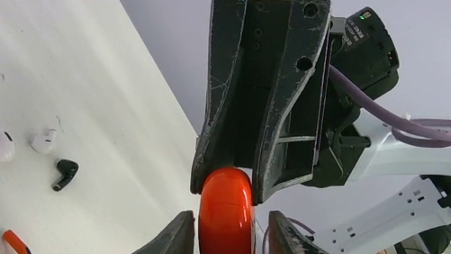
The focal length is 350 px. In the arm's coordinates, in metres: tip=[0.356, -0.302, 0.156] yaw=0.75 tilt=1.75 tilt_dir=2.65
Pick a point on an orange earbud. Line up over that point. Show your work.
Orange earbud: pixel (226, 222)
Going straight down, the gripper lands at: (229, 215)
Error right in the image ≈ -0.010 m
Error up in the image ≈ -0.018 m
Image right, in the arm's axes = (cos(yaw), sin(yaw)) = (cos(0.75), sin(0.75)) = (0.732, 0.682)
Image up, in the arm's axes = (-sin(yaw), cos(yaw)) = (-0.682, 0.732)
Move = error right · image right + error up · image up = -0.010 · (0.732, 0.682) + (-0.018) · (-0.682, 0.732) = (0.005, -0.020) m
New position = tip + move = (0.356, -0.302) + (0.005, -0.020) = (0.361, -0.322) m
Distance to move = √(0.005² + (-0.020)²) = 0.021 m
Already lined up (within 0.02 m)? 0.021 ≥ 0.02, so no
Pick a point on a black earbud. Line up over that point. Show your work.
Black earbud: pixel (68, 167)
Going straight down, the gripper lands at: (229, 215)
Error right in the image ≈ -0.020 m
Error up in the image ≈ 0.135 m
Image right, in the arm's axes = (cos(yaw), sin(yaw)) = (cos(0.75), sin(0.75)) = (0.732, 0.682)
Image up, in the arm's axes = (-sin(yaw), cos(yaw)) = (-0.682, 0.732)
Move = error right · image right + error up · image up = -0.020 · (0.732, 0.682) + 0.135 · (-0.682, 0.732) = (-0.107, 0.085) m
New position = tip + move = (0.356, -0.302) + (-0.107, 0.085) = (0.249, -0.217) m
Distance to move = √((-0.107)² + 0.085²) = 0.137 m
Already lined up (within 0.02 m)? 0.137 ≥ 0.02, so no
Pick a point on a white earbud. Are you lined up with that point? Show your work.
White earbud: pixel (2, 151)
Going straight down, the gripper lands at: (229, 215)
Error right in the image ≈ -0.062 m
Error up in the image ≈ 0.089 m
Image right, in the arm's axes = (cos(yaw), sin(yaw)) = (cos(0.75), sin(0.75)) = (0.732, 0.682)
Image up, in the arm's axes = (-sin(yaw), cos(yaw)) = (-0.682, 0.732)
Move = error right · image right + error up · image up = -0.062 · (0.732, 0.682) + 0.089 · (-0.682, 0.732) = (-0.106, 0.023) m
New position = tip + move = (0.356, -0.302) + (-0.106, 0.023) = (0.250, -0.279) m
Distance to move = √((-0.106)² + 0.023²) = 0.108 m
Lined up (within 0.02 m)? 0.108 ≥ 0.02, so no
